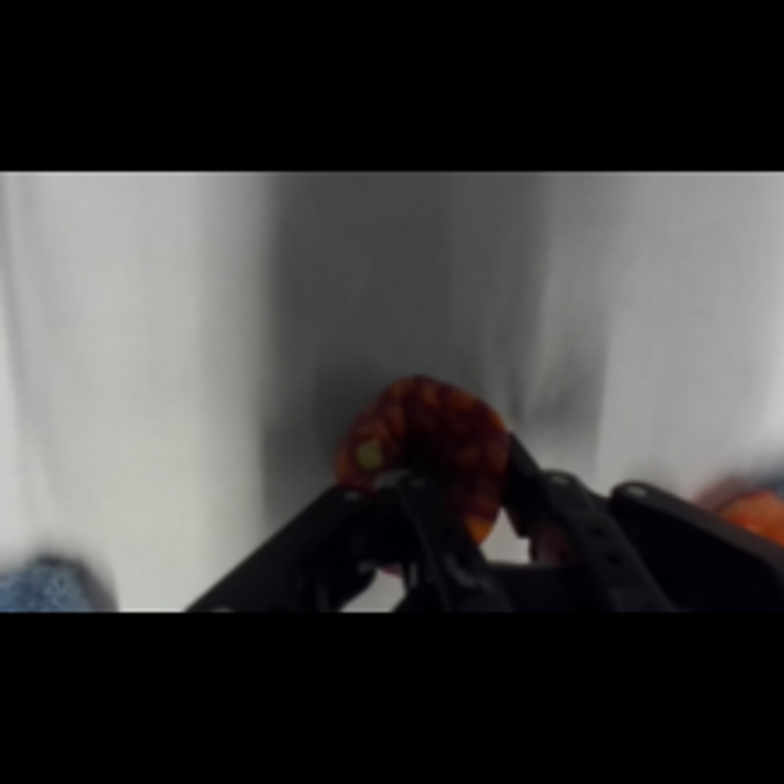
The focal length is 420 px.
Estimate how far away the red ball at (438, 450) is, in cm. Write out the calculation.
Physical size ≈ 5.0 cm
Edges: (360, 419), (502, 477)
Size in the image = √((502 − 360)² + (477 − 419)²) = 153 px
Distance from the camera = focal length × physical size / size in the image = 420 × 5.0 / 153 = 13.7 cm
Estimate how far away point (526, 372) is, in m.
0.179
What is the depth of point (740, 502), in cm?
18.6
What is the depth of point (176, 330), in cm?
16.2
